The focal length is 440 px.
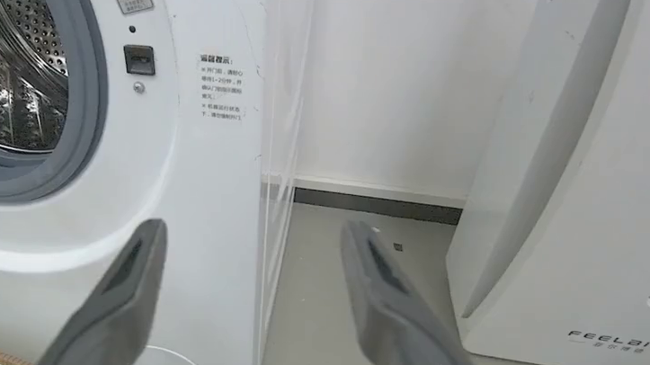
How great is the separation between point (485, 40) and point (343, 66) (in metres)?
0.231

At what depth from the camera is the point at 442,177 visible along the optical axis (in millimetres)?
937

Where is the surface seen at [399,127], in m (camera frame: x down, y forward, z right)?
(-0.105, 0.890, 0.138)

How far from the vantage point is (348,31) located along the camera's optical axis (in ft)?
2.634

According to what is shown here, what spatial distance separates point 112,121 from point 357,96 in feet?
1.874

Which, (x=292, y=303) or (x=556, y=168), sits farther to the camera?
(x=292, y=303)

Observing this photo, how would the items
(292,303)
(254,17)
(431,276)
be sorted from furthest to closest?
(431,276) > (292,303) > (254,17)

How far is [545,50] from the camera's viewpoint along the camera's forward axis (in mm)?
567

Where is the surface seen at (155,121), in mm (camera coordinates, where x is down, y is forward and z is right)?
(-51, 351, -139)

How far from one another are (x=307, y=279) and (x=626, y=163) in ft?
1.655

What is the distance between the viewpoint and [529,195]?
1.911 ft

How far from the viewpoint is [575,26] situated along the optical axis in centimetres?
49.9

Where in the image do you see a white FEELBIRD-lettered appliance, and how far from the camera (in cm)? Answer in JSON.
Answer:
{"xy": [642, 158], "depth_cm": 49.4}

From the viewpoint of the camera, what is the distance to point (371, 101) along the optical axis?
2.843 feet

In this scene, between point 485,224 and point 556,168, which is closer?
point 556,168

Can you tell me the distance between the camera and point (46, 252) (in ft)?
1.449

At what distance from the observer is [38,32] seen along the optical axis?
654 mm

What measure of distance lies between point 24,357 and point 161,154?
42.6 cm
